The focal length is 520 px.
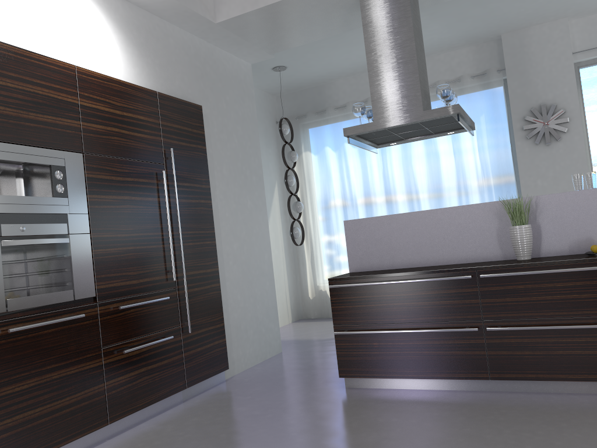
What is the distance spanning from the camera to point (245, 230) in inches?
207

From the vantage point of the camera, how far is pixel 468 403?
10.9ft

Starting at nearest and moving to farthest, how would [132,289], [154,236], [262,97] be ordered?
[132,289], [154,236], [262,97]

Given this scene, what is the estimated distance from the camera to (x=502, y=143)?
6593 millimetres

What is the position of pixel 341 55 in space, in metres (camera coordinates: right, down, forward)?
(0.56, -2.17, 6.64)

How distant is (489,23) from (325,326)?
4325mm

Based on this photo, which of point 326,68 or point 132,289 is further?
point 326,68

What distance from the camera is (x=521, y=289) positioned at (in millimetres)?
3381

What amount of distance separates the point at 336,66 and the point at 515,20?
2.26 m

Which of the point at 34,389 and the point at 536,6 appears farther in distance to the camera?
the point at 536,6

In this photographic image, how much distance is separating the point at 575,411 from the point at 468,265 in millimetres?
1160

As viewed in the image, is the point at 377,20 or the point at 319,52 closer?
the point at 377,20

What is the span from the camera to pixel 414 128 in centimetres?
452

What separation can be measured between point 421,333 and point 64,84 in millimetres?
2952

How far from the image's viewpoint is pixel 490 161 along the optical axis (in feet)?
22.0

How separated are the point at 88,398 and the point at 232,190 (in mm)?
2450

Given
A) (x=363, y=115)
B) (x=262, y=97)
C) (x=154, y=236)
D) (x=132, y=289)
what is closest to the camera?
(x=132, y=289)

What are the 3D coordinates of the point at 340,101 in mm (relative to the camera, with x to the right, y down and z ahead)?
(626, -1810, 7662)

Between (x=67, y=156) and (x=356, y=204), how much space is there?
4.80 meters

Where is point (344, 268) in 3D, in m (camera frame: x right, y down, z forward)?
(0.67, 0.65, 7.59)

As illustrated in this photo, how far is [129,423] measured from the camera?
360cm

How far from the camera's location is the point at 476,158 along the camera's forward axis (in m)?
6.73

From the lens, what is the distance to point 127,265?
12.1ft
